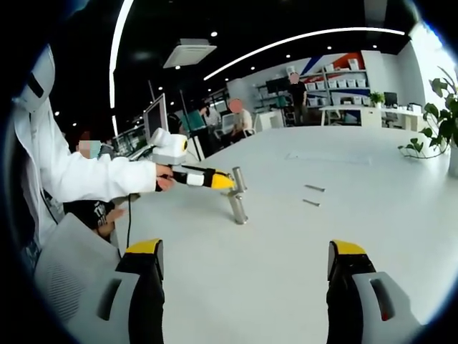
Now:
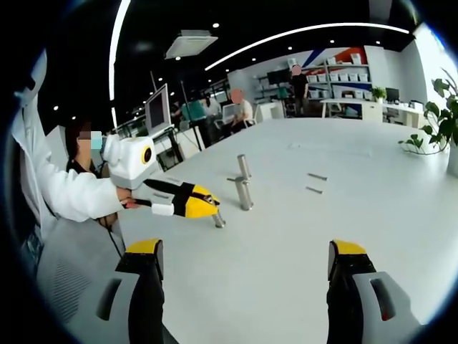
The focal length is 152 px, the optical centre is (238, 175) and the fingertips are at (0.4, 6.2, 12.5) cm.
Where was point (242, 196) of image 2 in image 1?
[235, 210]
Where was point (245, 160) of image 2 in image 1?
[240, 172]
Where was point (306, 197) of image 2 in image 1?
[303, 209]
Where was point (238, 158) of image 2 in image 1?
[233, 170]
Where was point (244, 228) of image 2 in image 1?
[239, 240]
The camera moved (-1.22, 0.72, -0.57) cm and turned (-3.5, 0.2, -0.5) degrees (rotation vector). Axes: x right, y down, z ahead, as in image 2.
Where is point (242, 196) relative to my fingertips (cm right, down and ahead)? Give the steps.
In image 1: (235, 210)
Lens distortion: small
Corrected for the turn = (235, 210) rotated by (3.5, -0.2, 0.5) degrees = (234, 200)
Disparity in x = 234 - 242 = -8 px, too small to triangulate
Depth: about 27.2 cm
Right of the camera = (x - centre x) * depth / focal length = (242 - 238) * 27.2 / 152 = 0.7 cm
Down from the camera = (y - centre y) * depth / focal length = (196 - 175) * 27.2 / 152 = 3.8 cm
From the fingertips = (right, down, depth) - fingertips = (0.7, 3.8, 27.2) - (0.4, 6.2, 12.5) = (0.3, -2.4, 14.7) cm
If I closed now, would that point be between the fingertips? no
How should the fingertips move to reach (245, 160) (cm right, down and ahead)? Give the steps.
In image 1: (240, 172)
Lens distortion: small
Corrected for the turn = (240, 172) rotated by (3.5, -0.2, 0.5) degrees = (240, 163)
Disparity in x = 240 - 245 = -5 px, too small to triangulate
Depth: about 36.9 cm
Right of the camera = (x - centre x) * depth / focal length = (245 - 238) * 36.9 / 152 = 1.7 cm
Down from the camera = (y - centre y) * depth / focal length = (160 - 175) * 36.9 / 152 = -3.6 cm
From the fingertips = (right, down, depth) - fingertips = (1.7, -3.6, 36.9) - (0.4, 6.2, 12.5) = (1.3, -9.8, 24.4) cm
If I closed now, would that point be between the fingertips? no
